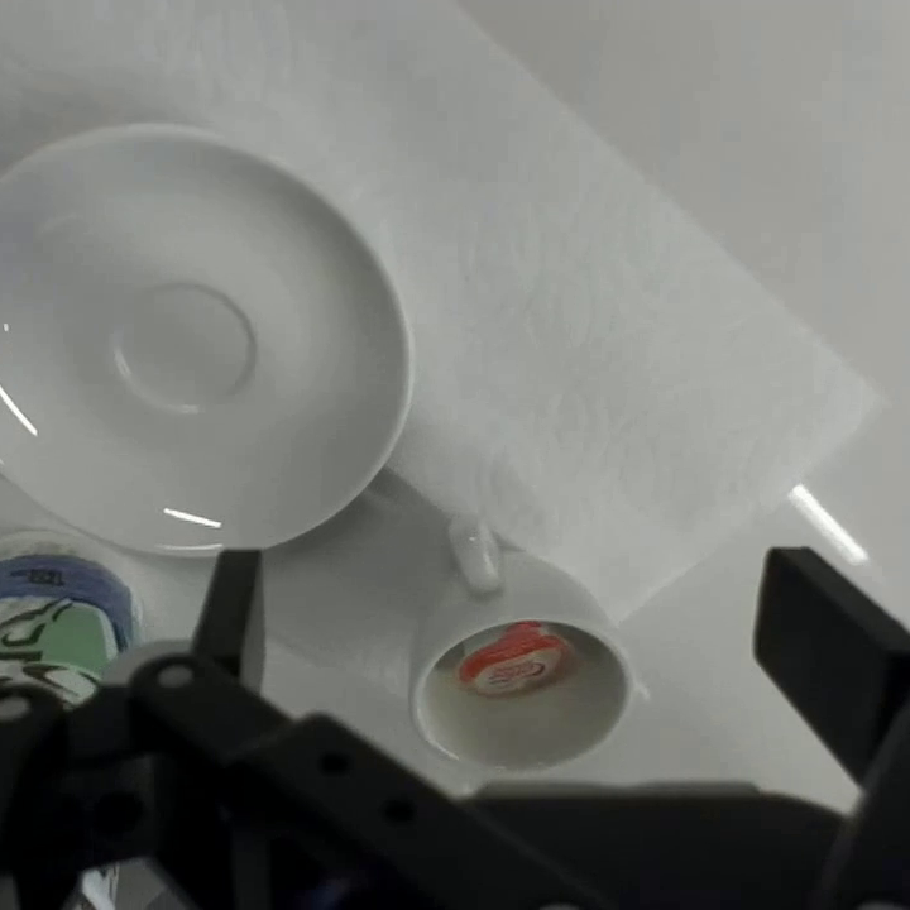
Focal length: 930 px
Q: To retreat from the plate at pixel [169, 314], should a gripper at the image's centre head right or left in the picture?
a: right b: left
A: a
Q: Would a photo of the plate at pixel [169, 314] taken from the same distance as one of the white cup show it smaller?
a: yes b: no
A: b
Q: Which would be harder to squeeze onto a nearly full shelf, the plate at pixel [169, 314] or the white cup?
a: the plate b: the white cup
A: a
